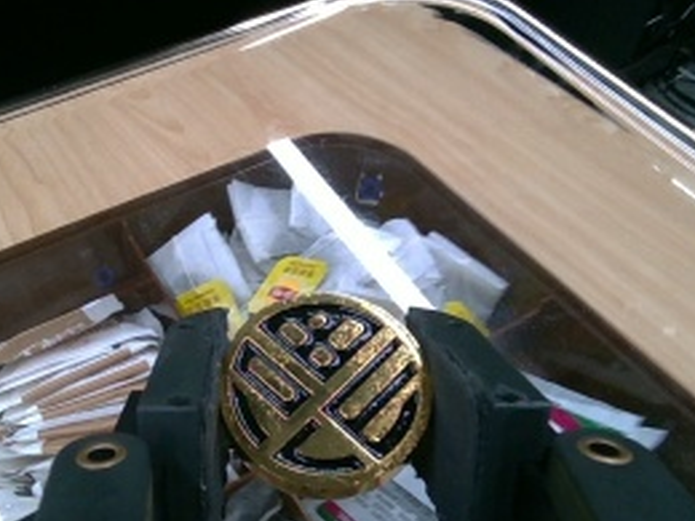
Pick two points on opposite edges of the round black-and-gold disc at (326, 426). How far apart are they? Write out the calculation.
Real span ≈ 3.2 cm
Endpoints: (326, 295), (326, 498)
Apparent span = 498 − 295 = 203 px
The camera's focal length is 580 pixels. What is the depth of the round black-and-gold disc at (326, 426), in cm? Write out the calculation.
Depth = focal length × real span / apparent span = 580 × 3.2 / 203 = 9.1 cm
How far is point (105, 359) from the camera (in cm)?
22.6
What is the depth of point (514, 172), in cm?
35.4
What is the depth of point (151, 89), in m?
0.412
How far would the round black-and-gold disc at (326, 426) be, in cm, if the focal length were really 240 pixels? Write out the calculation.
Depth = focal length × real span / apparent span = 240 × 3.2 / 203 = 3.8 cm
